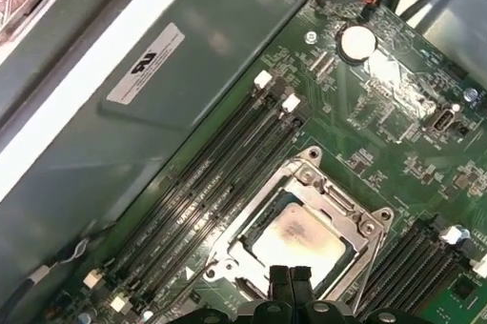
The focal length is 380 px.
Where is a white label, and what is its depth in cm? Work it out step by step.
Position in the image: (147, 66)
Edges: (115, 102), (178, 29)
Size in pixels = sqrt((178 - 115)**2 + (102 - 29)**2) = 96 px
Real size ~ 3.0 cm
Depth = focal length * real size / size in pixels = 380 * 3.0 / 96 = 11.9 cm
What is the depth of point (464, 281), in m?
0.204
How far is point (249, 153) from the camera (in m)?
0.224
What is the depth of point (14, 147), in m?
0.078
